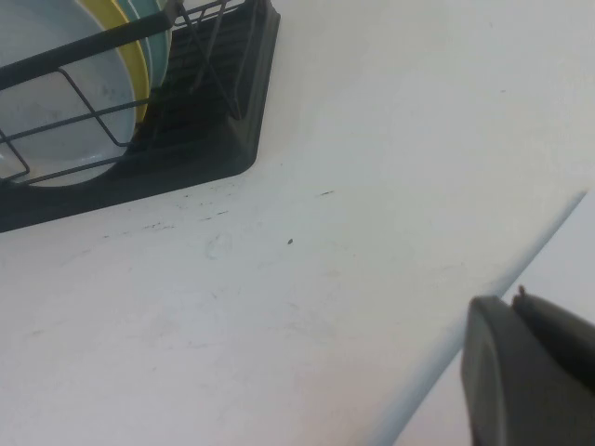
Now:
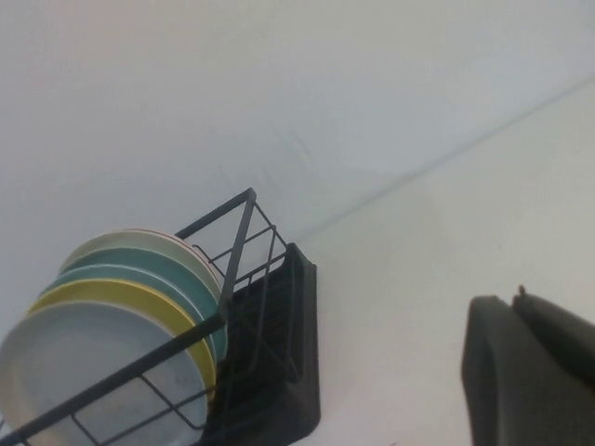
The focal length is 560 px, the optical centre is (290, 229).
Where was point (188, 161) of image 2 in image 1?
out of view
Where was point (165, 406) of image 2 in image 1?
[86, 111]
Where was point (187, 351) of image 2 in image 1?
[118, 51]
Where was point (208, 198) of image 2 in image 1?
out of view
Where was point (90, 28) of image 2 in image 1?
out of view
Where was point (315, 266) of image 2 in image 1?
[279, 16]
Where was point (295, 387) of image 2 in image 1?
[235, 124]
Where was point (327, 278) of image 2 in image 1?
[290, 31]
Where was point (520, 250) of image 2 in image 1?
[511, 32]
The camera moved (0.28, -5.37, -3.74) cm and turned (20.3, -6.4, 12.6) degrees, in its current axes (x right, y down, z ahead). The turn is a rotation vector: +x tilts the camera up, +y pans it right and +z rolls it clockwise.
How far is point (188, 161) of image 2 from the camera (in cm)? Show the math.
In image 1: out of view, so can't triangulate
Depth: about 77.0 cm
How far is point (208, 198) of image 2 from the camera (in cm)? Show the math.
In image 1: out of view, so can't triangulate
Depth: about 79.5 cm
